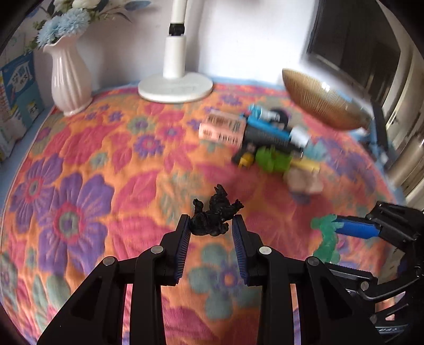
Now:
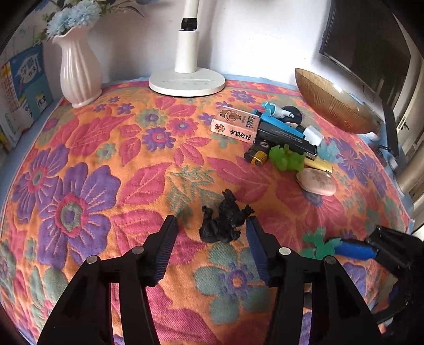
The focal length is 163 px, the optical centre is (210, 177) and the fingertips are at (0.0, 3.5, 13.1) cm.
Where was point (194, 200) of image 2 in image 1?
[185, 204]
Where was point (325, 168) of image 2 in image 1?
[312, 168]
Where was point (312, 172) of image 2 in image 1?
[299, 172]
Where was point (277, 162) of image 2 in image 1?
[263, 164]
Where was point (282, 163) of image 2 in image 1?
[268, 165]
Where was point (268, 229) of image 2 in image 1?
[254, 228]
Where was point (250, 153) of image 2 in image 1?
[237, 156]
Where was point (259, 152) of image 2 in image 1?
[246, 155]
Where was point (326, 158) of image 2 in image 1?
[313, 158]
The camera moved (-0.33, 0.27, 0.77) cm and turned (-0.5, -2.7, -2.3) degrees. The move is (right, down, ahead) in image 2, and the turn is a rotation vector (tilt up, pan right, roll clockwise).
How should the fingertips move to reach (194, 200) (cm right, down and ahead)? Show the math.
Same point in image 1: (185, 204)
Lens distortion: small
Corrected for the turn = (185, 204) rotated by (0.5, 2.7, 2.3) degrees = (192, 202)
Disparity in x = 192 − 194 = -2 px, too small to triangulate
Depth by eye ≈ 13.8 cm
Right of the camera = (x − centre x) × depth ÷ focal length = (194 − 210) × 13.8 ÷ 163 = -1.4 cm
Down from the camera = (y − centre y) × depth ÷ focal length = (200 − 177) × 13.8 ÷ 163 = 1.9 cm
Offset = (right, down, depth) − fingertips = (-1.4, 1.9, 13.8) − (0.0, 3.5, 13.1) = (-1.4, -1.6, 0.7) cm
Is that point where the fingertips would close? maybe
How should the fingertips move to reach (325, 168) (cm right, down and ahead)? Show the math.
Same point in image 1: (312, 168)
Lens distortion: too large to triangulate
Depth by eye ≈ 17.2 cm
Right of the camera ≈ 15.0 cm
Down from the camera ≈ -1.1 cm
Offset = (right, down, depth) − fingertips = (15.0, -1.1, 17.2) − (0.0, 3.5, 13.1) = (15.0, -4.6, 4.1) cm
Is that point where the fingertips would close? no
